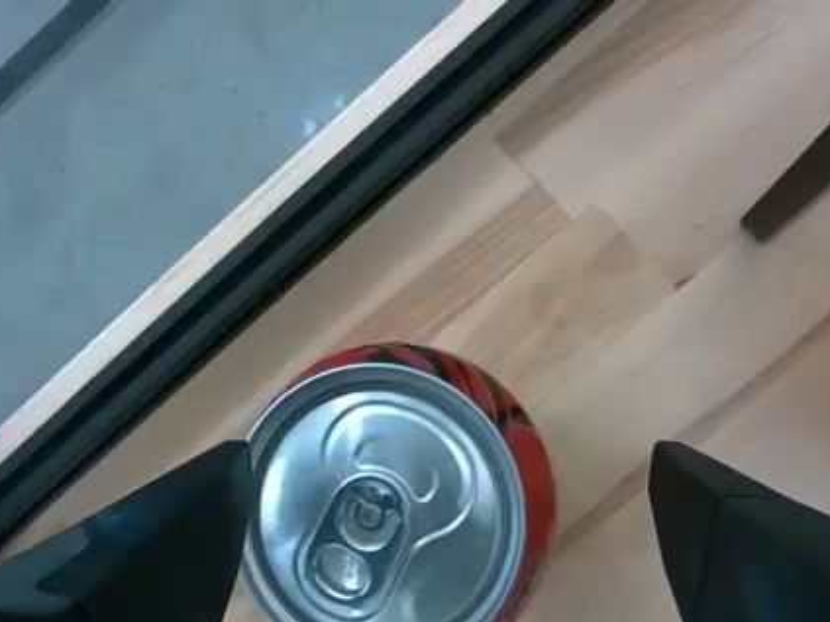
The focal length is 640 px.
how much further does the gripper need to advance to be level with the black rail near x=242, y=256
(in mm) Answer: 145 millimeters along the approach axis.
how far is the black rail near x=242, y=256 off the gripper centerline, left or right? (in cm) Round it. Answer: Roughly 6 centimeters left.
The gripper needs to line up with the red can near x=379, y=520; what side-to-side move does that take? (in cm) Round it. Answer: Looks like 1 centimeter left.
